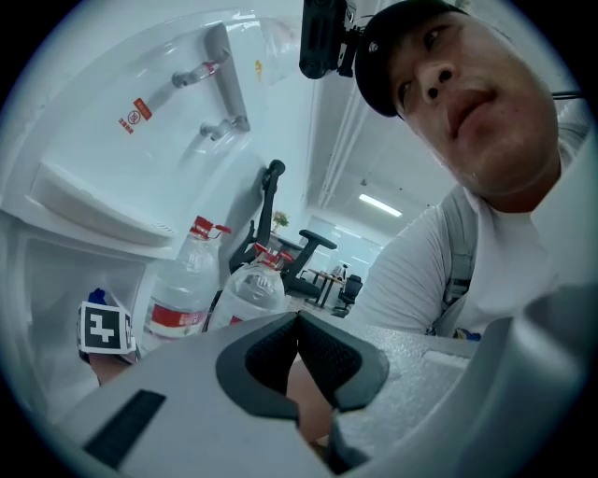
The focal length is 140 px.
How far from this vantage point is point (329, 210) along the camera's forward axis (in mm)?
4662

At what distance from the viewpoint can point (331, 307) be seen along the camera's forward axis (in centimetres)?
354.9

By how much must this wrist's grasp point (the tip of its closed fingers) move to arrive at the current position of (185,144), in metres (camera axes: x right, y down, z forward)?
(-0.203, -0.217, 0.069)

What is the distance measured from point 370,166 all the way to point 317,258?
9.513 ft

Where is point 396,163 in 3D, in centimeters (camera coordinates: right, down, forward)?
(238.0, -181.1, 277.6)

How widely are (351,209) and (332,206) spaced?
674mm

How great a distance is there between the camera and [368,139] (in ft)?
8.373

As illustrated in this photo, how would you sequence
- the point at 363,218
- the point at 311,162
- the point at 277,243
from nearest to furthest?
the point at 277,243 → the point at 311,162 → the point at 363,218

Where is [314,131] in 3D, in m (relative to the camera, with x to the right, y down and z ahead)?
(0.237, -1.573, 1.766)

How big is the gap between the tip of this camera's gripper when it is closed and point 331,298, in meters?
3.903

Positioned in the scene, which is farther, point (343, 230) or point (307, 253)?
point (343, 230)

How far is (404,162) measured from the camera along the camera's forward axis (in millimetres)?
2656

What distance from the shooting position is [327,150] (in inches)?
102.61

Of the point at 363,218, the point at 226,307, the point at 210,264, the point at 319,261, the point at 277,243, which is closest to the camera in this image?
the point at 210,264

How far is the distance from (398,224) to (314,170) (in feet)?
11.577

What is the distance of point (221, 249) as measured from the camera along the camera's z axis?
866 millimetres

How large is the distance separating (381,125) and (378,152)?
2.301 ft

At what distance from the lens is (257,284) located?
0.488m

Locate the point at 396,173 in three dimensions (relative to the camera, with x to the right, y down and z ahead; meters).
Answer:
(2.519, -1.678, 2.999)

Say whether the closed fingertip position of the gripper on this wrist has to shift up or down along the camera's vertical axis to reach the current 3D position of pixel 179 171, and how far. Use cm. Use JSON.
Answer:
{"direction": "up", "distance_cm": 17.3}

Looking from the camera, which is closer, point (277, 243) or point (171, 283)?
point (171, 283)

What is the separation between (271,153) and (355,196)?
3771 mm

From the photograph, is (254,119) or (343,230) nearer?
(254,119)

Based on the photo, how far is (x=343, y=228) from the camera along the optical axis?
440.6 centimetres

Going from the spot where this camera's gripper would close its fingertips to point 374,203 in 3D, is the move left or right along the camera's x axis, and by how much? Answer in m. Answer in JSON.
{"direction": "right", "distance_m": 1.985}

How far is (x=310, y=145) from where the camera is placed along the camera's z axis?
1.946 meters

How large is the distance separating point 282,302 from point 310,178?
3231 mm
